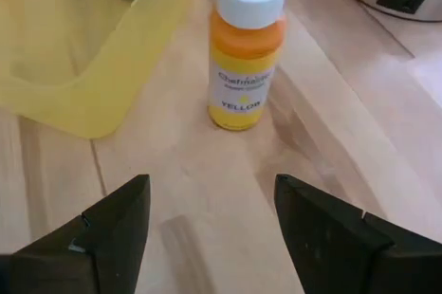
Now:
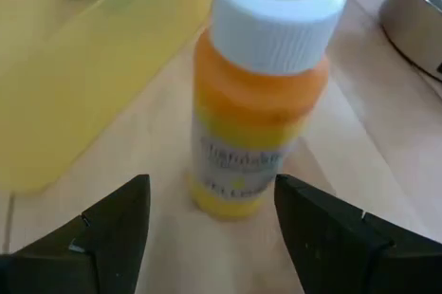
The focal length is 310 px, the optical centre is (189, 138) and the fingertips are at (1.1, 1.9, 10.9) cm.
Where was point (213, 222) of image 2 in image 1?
[230, 134]
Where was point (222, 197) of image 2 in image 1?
[234, 112]
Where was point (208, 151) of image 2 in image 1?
[224, 79]
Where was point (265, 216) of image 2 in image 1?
[264, 123]
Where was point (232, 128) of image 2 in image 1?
[237, 62]
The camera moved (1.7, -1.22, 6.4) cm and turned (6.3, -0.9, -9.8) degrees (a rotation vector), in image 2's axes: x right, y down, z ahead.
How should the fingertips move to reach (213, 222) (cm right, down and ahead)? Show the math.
Same point in image 1: (230, 134)
Lens distortion: small
Without the rotation = (230, 134) rotated by (-6.3, 0.9, 9.8) degrees = (232, 176)
Shift in y = 176 − 222 = -46 px
Pixels from centre = 176 − 138 = 38 px
Depth = (focal length × move down − pixels from centre × move ahead) ÷ shift = (310 × (-1.22) − 38 × 6.4) ÷ (-46) = (-378.2 − 243.2) ÷ (-46) = -621.4 ÷ (-46) = 13.5 cm
Right of the camera = (x − centre x) × depth ÷ focal length = (213 − 189) × 13.5 ÷ 310 = 1.0 cm
Down from the camera = (y − centre y) × depth ÷ focal length = (222 − 138) × 13.5 ÷ 310 = 3.7 cm
Offset = (right, down, depth) − fingertips = (1.0, 3.7, 13.5) − (1.1, 1.9, 10.9) = (-0.1, 1.8, 2.6) cm
Between the fingers? no
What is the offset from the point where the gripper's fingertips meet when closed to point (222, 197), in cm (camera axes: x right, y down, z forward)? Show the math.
Same point in image 1: (234, 112)
Lens distortion: small
Without the rotation = (234, 112) rotated by (-6.3, 0.9, 9.8) degrees = (240, 154)
Shift in y = 154 − 197 = -43 px
Pixels from centre = 154 − 138 = 16 px
Depth = (focal length × move down − pixels from centre × move ahead) ÷ shift = (310 × (-1.22) − 16 × 6.4) ÷ (-43) = (-378.2 − 102.4) ÷ (-43) = -480.6 ÷ (-43) = 11.2 cm
Right of the camera = (x − centre x) × depth ÷ focal length = (222 − 189) × 11.2 ÷ 310 = 1.2 cm
Down from the camera = (y − centre y) × depth ÷ focal length = (197 − 138) × 11.2 ÷ 310 = 2.1 cm
Offset = (right, down, depth) − fingertips = (1.2, 2.1, 11.2) − (1.1, 1.9, 10.9) = (0.1, 0.2, 0.3) cm
Between the fingers? yes
